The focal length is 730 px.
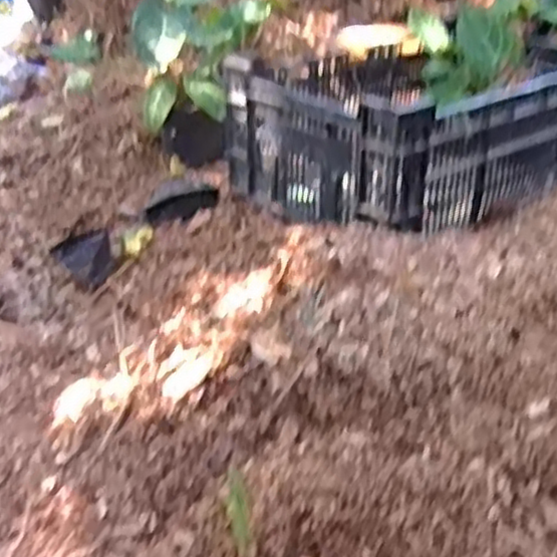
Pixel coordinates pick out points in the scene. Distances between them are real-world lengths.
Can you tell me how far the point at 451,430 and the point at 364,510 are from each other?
11.9 cm

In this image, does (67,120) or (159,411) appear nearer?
(159,411)

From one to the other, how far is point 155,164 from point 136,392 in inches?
30.96

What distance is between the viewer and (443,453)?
725 millimetres

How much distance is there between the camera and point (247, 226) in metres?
1.168

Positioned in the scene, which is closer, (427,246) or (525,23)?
(427,246)

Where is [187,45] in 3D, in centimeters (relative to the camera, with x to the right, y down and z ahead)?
(-18.6, -47.3, 147.8)

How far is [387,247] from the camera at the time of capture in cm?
88.7

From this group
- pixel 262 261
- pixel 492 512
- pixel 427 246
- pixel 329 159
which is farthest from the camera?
pixel 329 159

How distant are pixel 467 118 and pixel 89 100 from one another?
1106 mm

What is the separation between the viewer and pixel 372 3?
201.7cm

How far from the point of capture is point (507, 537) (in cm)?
69.3

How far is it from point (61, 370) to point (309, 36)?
1246 mm

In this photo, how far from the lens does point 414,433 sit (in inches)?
29.21

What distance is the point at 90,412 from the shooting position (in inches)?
31.50

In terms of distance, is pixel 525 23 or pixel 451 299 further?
pixel 525 23

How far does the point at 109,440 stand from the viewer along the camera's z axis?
76.9 cm

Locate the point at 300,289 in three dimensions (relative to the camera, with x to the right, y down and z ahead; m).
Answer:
(0.026, 0.013, 0.870)

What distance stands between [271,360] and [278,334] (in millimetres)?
33

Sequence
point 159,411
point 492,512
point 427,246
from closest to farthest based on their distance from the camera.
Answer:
point 492,512 → point 159,411 → point 427,246

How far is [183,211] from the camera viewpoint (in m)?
1.336

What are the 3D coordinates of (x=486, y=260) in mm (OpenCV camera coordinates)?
(233, -20, 832)

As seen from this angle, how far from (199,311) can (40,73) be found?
1.183m
